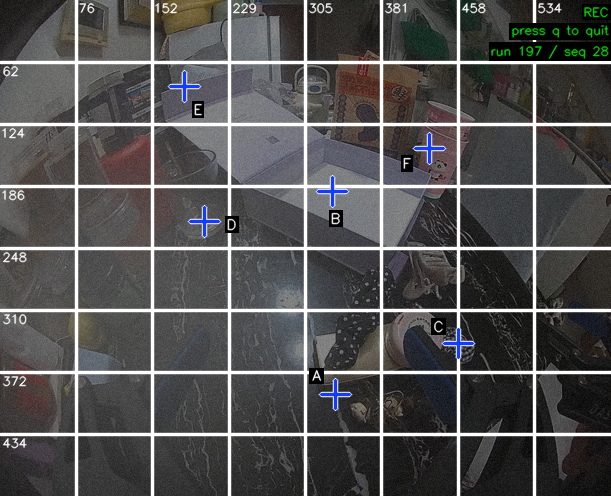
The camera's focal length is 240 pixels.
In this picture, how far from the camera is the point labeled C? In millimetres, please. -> 194 mm
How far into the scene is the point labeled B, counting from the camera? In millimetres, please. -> 396 mm
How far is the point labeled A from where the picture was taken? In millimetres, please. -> 194 mm
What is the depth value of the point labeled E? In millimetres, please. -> 300 mm
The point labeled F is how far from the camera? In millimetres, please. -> 334 mm
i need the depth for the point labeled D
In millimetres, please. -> 305 mm
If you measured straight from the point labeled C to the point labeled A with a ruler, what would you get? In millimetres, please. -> 137 mm
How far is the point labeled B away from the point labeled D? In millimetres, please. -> 219 mm
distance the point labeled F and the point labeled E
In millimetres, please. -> 455 mm
